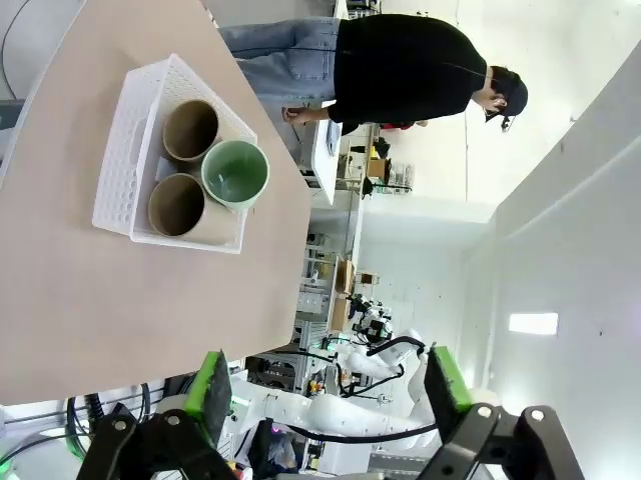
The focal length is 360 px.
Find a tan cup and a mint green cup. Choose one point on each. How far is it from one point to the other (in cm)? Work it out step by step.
Tan cup: pixel (183, 214), depth: about 50.5 cm
Mint green cup: pixel (234, 170), depth: about 48.3 cm
Offset in the image plane: about 10.0 cm
Depth offset = 50.5 - 48.3 = 2.2 cm
Total distance = sqrt(offset in the image plane^2 + depth offset^2) = sqrt(10.0^2 + 2.2^2) = 10.2 cm
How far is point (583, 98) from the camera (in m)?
3.019
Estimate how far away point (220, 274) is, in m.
0.681
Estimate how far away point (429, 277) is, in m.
4.729
